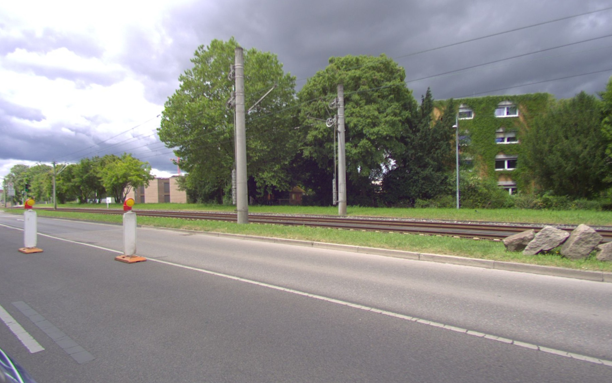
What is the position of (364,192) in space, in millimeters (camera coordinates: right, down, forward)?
(5943, 65, 36089)

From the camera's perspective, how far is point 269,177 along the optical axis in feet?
112

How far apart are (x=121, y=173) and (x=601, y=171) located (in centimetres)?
5312

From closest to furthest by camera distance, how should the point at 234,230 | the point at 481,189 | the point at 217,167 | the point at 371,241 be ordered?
the point at 371,241 < the point at 234,230 < the point at 481,189 < the point at 217,167

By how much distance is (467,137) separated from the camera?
3324 centimetres

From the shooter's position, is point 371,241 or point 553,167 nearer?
point 371,241

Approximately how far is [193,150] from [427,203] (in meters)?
23.9

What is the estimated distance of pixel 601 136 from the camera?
78.0ft

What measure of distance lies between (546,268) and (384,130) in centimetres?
2389

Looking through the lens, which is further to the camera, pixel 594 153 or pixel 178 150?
pixel 178 150

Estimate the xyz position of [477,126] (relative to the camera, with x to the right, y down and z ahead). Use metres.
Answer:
(17.31, -6.41, 36.17)

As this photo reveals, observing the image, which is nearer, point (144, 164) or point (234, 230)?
point (234, 230)

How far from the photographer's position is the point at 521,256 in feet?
23.6

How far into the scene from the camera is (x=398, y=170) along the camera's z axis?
3269 centimetres

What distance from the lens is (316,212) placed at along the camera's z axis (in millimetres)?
23633

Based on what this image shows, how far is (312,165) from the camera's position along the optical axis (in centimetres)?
3767

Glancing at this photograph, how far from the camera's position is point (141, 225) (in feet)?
56.6

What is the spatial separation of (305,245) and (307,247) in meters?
0.28

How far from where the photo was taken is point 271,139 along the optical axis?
1364 inches

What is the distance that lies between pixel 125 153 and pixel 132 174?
8.27 meters

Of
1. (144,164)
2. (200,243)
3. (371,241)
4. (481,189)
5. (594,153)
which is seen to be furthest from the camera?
(144,164)

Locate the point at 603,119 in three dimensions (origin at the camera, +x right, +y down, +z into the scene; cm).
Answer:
(2064, -487, 2527)

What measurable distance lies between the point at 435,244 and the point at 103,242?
34.6 feet
